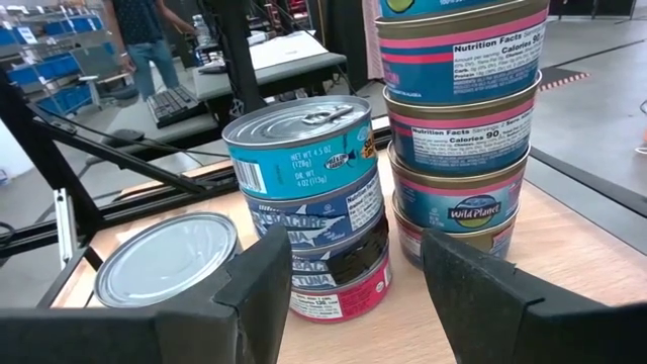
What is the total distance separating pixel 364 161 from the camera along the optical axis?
0.182 metres

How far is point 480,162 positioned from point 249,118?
13.9cm

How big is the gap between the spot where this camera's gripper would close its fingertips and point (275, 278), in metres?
0.035

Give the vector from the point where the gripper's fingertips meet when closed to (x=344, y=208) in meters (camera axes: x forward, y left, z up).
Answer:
(0.074, 0.001, 0.005)

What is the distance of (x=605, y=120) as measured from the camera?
96.91 inches

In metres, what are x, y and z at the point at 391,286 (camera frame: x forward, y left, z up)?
(0.237, -0.047, -0.075)

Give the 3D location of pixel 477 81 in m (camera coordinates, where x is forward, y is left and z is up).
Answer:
(0.156, -0.072, 0.049)

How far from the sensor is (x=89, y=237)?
0.646m

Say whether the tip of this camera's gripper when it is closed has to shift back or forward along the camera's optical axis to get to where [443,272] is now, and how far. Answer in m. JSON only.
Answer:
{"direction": "back", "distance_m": 0.021}

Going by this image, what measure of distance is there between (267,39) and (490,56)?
144.4 centimetres

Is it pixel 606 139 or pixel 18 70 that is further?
pixel 18 70

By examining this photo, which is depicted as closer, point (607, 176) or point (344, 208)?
point (344, 208)

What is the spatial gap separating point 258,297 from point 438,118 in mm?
136

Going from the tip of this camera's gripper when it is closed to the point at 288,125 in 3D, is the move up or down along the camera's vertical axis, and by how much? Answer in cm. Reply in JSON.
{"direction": "up", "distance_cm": 5.1}

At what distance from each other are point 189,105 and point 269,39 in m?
0.582

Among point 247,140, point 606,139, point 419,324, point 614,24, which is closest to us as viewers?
point 247,140

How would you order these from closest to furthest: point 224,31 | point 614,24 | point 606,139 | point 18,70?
1. point 224,31
2. point 606,139
3. point 18,70
4. point 614,24

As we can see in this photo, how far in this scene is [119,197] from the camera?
746 mm

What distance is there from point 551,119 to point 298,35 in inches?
91.50

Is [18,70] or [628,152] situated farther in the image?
[18,70]

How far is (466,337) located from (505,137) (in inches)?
5.10

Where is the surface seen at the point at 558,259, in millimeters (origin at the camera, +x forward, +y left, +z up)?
(228, -163, -53)

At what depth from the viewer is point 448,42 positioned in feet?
0.488

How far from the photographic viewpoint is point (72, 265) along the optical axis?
56.1cm

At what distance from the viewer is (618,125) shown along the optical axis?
93.39 inches

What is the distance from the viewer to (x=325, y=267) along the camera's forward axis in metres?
0.199

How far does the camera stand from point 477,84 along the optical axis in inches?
6.16
